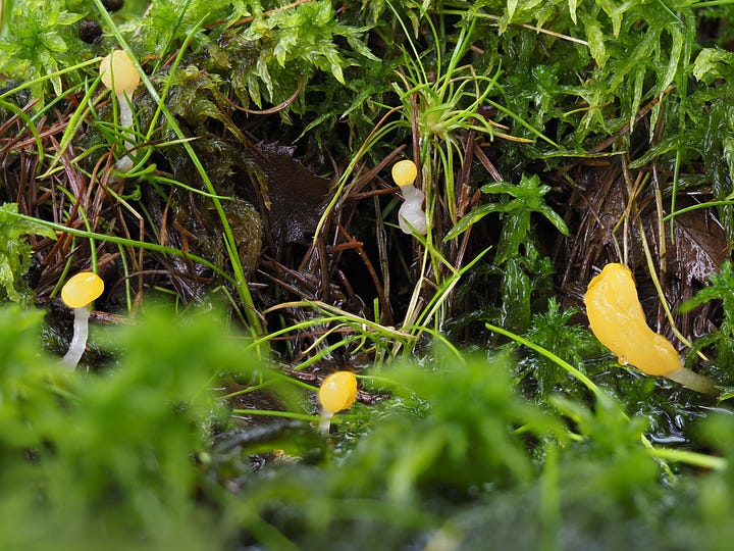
Longest visible extent of the tiny yellow mushroom at <633, 330> in cm? Answer in JSON.
Answer: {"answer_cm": 2.4}
What does the white mushroom stem at <127, 130> measure lengthwise in cm? Answer in JSON.
Answer: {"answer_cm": 1.4}
Which object, the wet dark leaf at <290, 194> or the tiny yellow mushroom at <633, 330>, has more distance to the camera? Answer in JSON.
Answer: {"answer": "wet dark leaf"}
